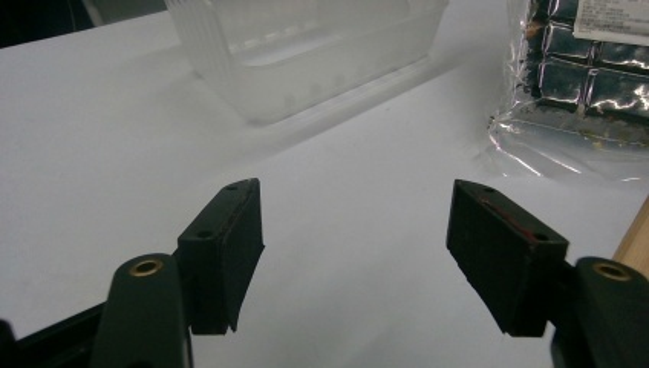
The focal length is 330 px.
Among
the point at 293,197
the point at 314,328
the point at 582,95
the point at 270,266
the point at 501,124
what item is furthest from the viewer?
the point at 501,124

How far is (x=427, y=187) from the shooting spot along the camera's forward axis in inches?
8.47

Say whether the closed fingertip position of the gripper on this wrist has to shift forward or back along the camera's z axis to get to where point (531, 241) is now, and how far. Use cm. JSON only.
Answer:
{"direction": "back", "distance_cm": 4.4}

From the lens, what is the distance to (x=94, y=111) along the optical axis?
267 mm

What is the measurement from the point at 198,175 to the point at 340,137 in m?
0.10

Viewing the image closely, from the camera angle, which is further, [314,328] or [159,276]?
[314,328]

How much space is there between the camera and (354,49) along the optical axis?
10.43 inches

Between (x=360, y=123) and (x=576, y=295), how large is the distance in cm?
21.0

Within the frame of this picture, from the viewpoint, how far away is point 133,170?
22.1 cm

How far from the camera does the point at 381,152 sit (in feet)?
0.78

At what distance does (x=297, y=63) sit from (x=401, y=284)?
0.539 ft

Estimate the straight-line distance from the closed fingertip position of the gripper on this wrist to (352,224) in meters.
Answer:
0.08

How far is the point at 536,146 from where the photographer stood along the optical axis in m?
0.25

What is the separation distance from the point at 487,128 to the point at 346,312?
18.9cm

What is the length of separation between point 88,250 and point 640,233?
0.31 meters

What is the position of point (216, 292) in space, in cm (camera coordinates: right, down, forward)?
(-2.2, 2.3, 7.0)

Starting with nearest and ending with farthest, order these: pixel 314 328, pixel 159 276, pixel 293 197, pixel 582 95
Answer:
1. pixel 159 276
2. pixel 314 328
3. pixel 293 197
4. pixel 582 95

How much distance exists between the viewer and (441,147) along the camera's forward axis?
0.24 metres

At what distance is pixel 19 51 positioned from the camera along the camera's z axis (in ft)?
1.09

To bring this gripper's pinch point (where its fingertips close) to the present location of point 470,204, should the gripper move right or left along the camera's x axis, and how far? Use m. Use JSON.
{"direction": "right", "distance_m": 0.030}

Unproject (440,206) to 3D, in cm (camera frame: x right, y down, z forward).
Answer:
(7.2, 1.4, 20.5)

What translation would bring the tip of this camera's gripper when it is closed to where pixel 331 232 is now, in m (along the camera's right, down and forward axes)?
(-0.006, 0.021, 0.077)

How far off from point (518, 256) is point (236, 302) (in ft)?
0.21

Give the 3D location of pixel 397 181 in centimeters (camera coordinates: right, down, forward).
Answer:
(4.9, -0.1, 21.8)

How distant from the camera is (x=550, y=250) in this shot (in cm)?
6.8

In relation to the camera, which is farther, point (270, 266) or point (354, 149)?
point (354, 149)

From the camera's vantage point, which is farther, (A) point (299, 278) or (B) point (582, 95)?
(B) point (582, 95)
